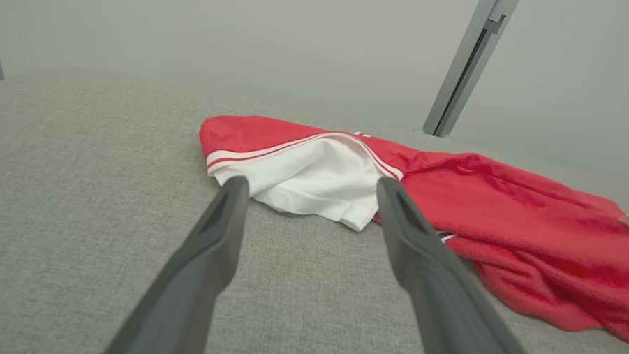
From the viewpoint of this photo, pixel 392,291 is 22 cm away.
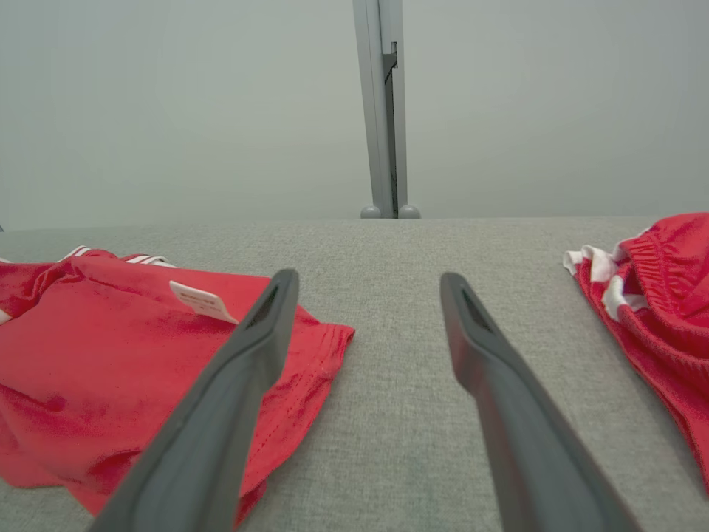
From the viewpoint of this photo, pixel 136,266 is 22 cm away.
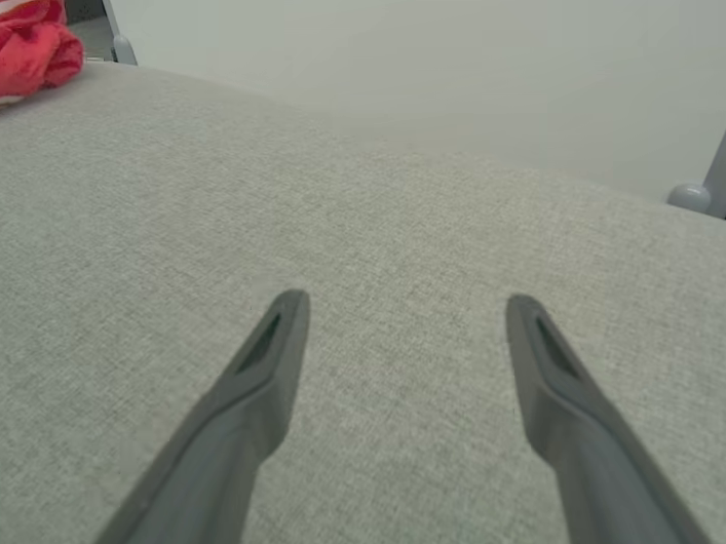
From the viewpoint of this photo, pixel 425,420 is 14 cm away.
